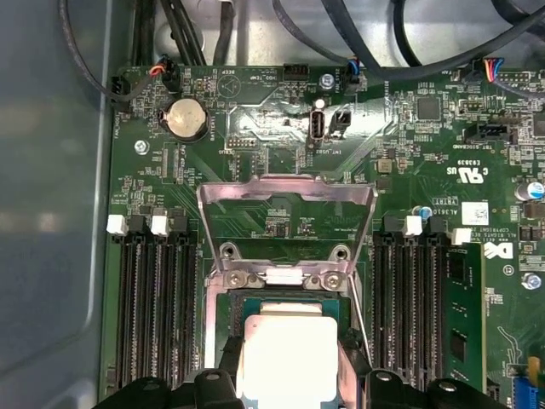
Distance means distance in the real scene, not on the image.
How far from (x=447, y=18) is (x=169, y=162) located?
17.4cm

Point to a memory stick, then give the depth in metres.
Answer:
[464, 316], 0.143 metres

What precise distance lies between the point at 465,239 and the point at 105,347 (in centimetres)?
17.7

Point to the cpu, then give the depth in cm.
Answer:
[285,342], 15.2 cm

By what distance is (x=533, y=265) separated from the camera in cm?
16.5

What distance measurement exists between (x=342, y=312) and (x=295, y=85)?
117mm

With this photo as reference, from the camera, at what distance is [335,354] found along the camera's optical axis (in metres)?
0.151

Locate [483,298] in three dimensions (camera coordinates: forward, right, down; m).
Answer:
(0.133, 0.084, 0.036)

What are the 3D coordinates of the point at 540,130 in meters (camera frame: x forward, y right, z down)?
(0.169, 0.136, -0.040)

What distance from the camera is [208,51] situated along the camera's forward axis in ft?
0.638

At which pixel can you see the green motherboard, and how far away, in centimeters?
(256, 128), 17.3 centimeters

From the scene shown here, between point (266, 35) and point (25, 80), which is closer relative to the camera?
point (25, 80)

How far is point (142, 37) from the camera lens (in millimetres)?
193

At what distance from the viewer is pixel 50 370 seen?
0.136 m

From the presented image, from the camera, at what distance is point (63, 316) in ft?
0.469

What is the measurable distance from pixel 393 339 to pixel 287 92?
13.4 centimetres

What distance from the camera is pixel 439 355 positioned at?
0.524ft

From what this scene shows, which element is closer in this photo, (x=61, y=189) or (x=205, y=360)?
(x=61, y=189)

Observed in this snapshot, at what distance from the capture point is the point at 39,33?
12.4cm
